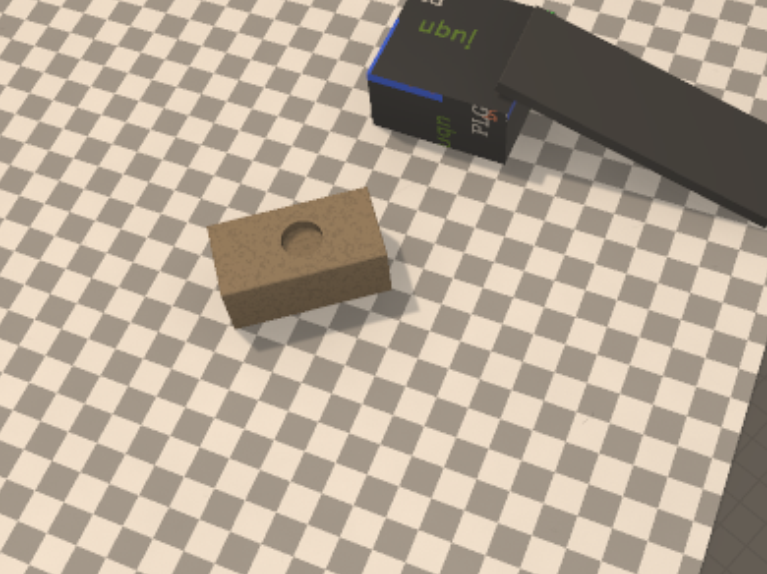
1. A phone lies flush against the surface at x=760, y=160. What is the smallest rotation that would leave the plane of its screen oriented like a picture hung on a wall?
73°.
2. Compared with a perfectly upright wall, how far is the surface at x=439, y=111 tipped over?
0°.
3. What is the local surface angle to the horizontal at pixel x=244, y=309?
90°.
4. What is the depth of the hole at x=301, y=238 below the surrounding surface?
0.005m.
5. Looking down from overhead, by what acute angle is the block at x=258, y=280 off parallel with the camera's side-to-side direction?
14°.
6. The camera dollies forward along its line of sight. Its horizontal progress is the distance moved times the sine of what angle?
30°.
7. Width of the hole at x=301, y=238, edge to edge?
0.016m.
